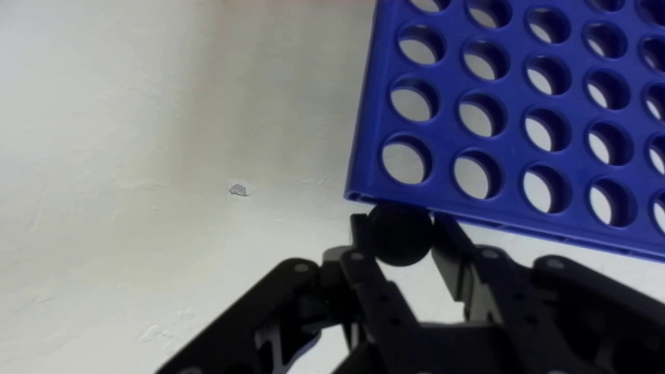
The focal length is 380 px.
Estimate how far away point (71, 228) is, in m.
0.262
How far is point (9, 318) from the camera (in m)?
0.244
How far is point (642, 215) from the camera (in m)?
0.185
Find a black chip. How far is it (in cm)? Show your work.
Pixel: (399, 239)
Endpoints: (400, 205), (400, 266)
Apparent size = 266 - 205 = 61 px
True size ≈ 2.7 cm
Depth = focal length × true size / apparent size = 380 × 2.7 / 61 = 16.8 cm
